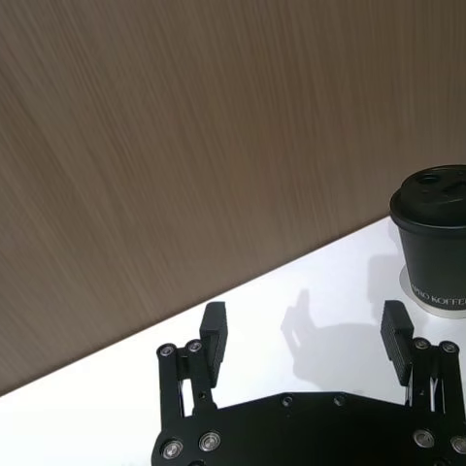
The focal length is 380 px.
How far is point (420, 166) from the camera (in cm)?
47.0
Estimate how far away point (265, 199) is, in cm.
39.0
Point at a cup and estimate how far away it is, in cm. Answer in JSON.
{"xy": [452, 244], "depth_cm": 26.1}
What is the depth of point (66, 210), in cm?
30.8
